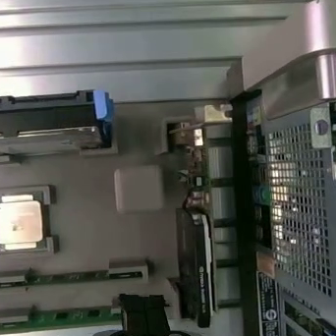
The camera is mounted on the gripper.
1. I want to know how far the ribbed metal table at [106, 13] is from the camera. Use a full sentence.
The depth of the ribbed metal table at [106, 13] is 378 mm.
2. I want to know how far the blue-labelled hard drive at [21, 116] is from the camera. Use a full sentence.
The depth of the blue-labelled hard drive at [21, 116] is 214 mm.
3. I want to know how far the grey parts tray at [80, 246] is from the camera. Use a full sentence.
The depth of the grey parts tray at [80, 246] is 360 mm.
